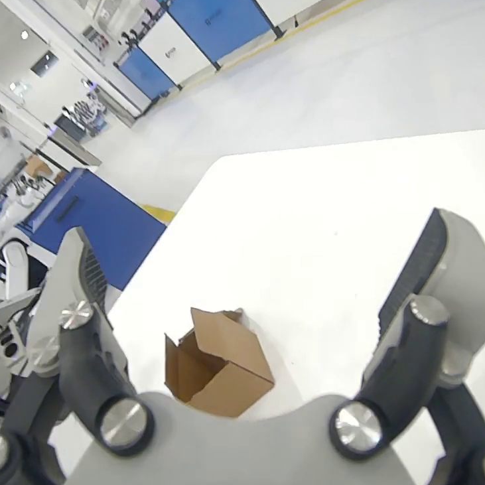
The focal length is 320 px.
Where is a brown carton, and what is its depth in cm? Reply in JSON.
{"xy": [229, 374], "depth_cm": 35.0}
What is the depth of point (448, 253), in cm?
7.6
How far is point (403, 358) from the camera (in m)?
0.062
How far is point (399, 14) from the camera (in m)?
2.215
